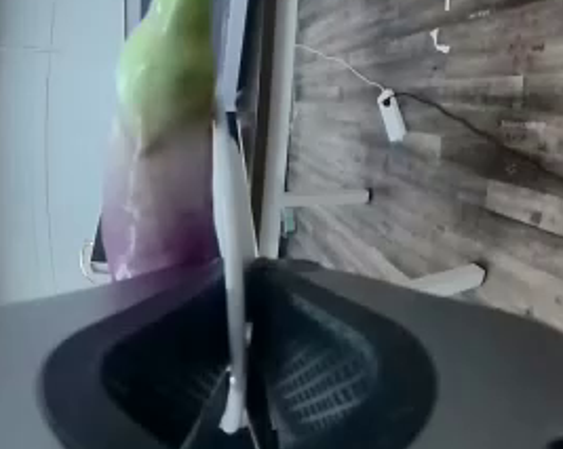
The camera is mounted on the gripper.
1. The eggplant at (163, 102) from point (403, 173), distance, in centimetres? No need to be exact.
134 cm.
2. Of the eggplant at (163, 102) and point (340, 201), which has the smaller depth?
The eggplant at (163, 102).
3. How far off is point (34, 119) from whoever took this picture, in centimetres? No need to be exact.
213 cm.
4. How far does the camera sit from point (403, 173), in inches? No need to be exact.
51 in.
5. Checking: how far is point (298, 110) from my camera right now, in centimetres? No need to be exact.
248 cm.
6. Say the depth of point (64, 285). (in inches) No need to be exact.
110 in.
